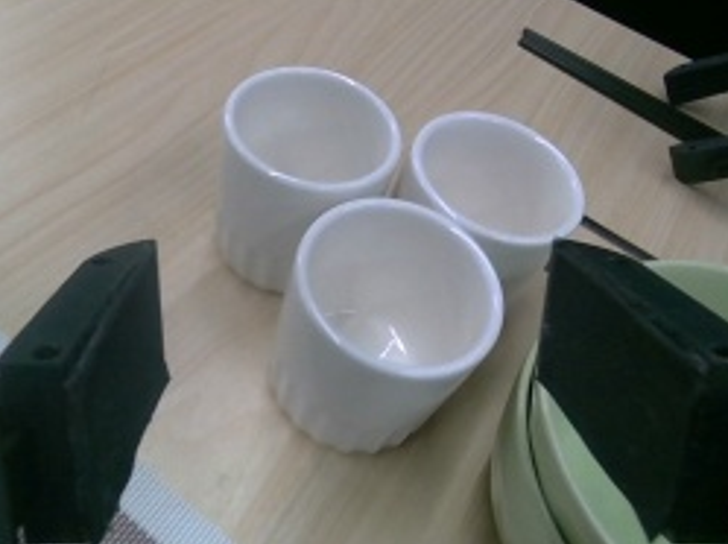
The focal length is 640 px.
Please report the distance between the lens and the white cup at pixel 396,299. About 0.226 meters
Can I get the width of the white cup at pixel 396,299? About 0.059 meters
I need the length of the white cup at pixel 396,299. About 0.084 meters
